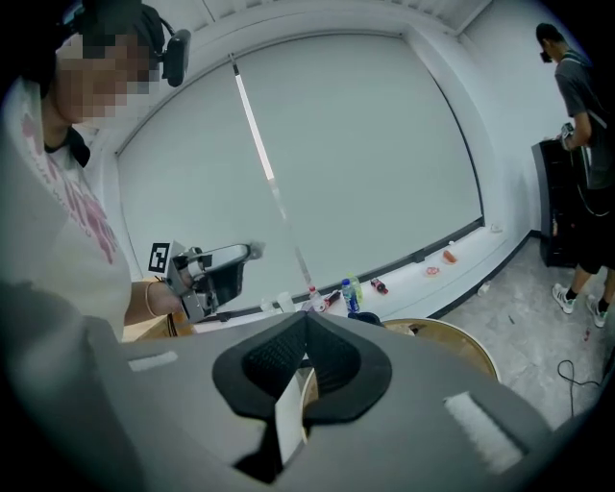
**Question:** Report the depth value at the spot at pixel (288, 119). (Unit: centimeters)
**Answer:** About 77.5 centimeters

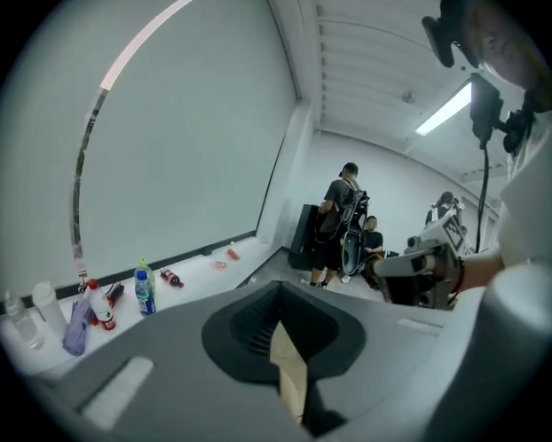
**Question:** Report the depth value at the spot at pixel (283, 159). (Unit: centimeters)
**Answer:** About 174.4 centimeters

